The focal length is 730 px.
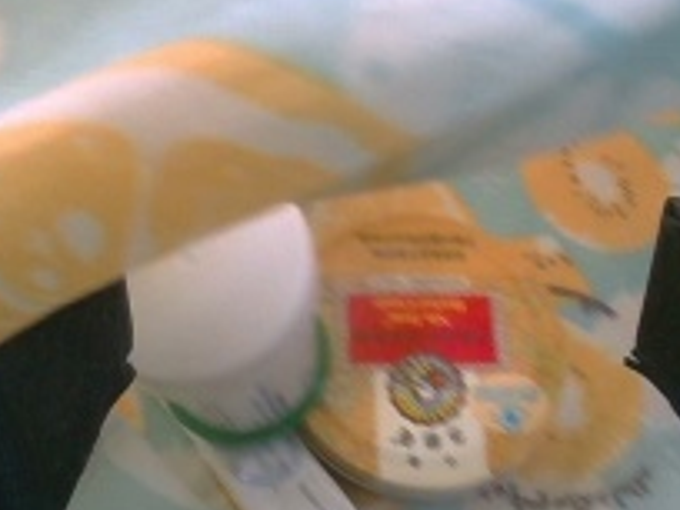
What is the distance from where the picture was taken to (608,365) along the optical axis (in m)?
0.201

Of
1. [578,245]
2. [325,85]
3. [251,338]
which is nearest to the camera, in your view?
[325,85]

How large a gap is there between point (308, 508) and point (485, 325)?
0.203 ft

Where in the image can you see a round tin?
[448, 348]

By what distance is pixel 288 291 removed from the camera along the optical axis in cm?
12.7

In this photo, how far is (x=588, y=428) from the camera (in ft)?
0.628

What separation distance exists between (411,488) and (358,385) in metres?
0.027

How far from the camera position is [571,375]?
198 millimetres

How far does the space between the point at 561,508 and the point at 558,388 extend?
1.33 inches

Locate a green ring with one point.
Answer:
(275,428)

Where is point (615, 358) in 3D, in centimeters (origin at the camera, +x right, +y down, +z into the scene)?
(7.7, 2.9, 20.2)

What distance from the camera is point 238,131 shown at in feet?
0.204

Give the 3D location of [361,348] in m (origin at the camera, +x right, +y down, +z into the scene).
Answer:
(0.005, 0.023, 0.174)

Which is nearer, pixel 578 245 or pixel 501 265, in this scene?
pixel 501 265

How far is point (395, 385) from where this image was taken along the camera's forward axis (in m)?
0.171

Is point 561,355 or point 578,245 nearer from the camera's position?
point 561,355

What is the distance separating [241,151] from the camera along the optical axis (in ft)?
0.207

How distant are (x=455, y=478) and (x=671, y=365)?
76 mm

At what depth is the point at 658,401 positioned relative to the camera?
0.197 meters
